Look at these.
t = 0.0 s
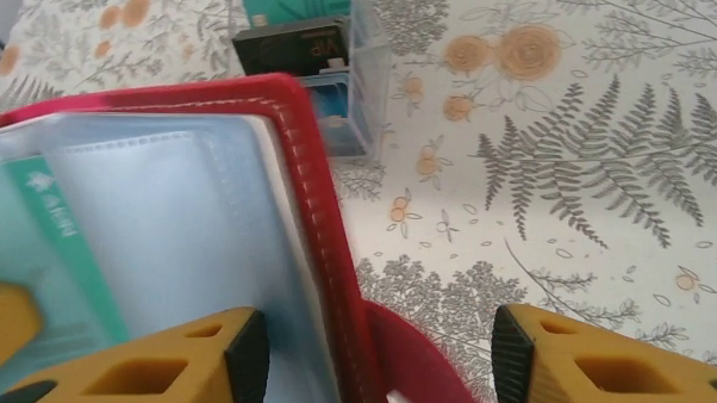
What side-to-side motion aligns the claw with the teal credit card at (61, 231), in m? For the teal credit card at (61, 231): 0.079 m to the left.
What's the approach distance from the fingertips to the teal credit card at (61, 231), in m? Close to 0.026 m.
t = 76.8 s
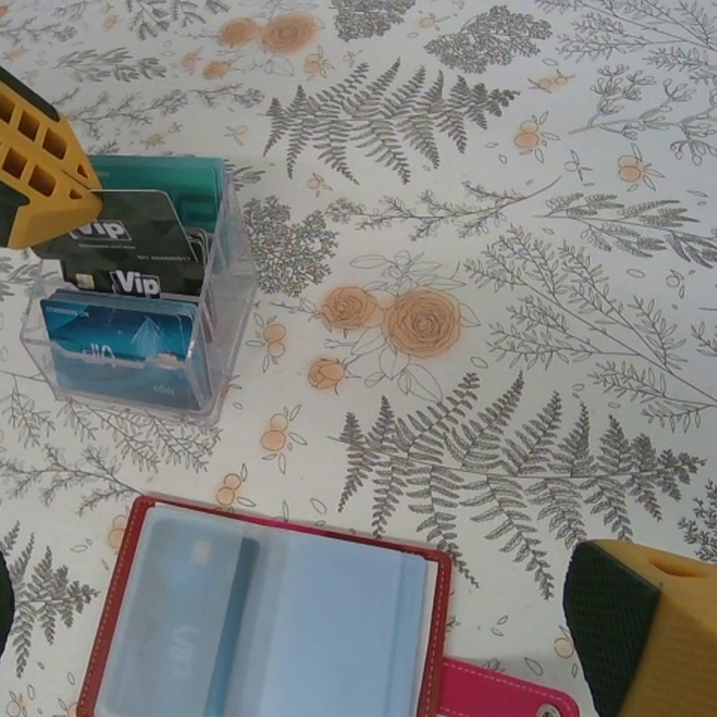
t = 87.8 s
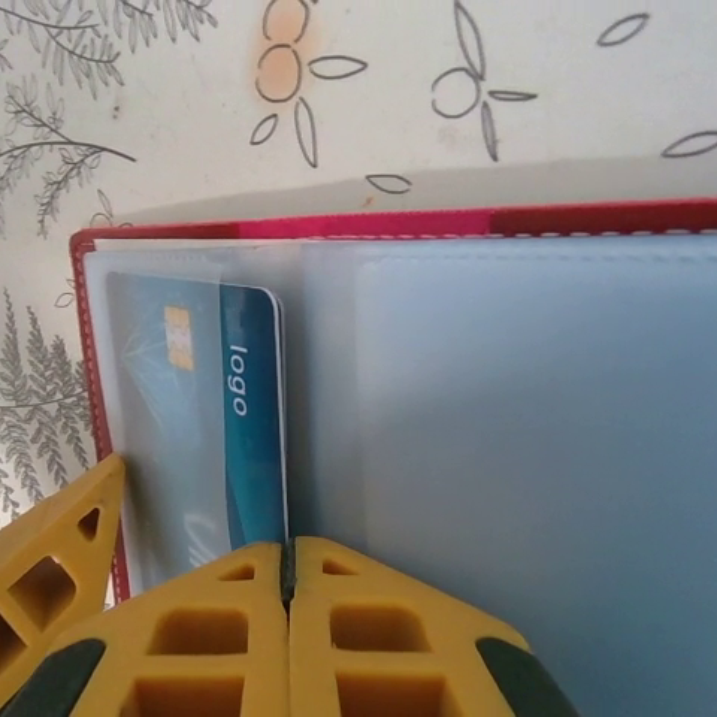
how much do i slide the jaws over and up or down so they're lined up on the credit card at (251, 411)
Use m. Translate 0.006 m to the left and 0.018 m up.
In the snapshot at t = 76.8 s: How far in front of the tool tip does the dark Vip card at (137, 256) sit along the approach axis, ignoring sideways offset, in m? About 0.226 m along the axis.
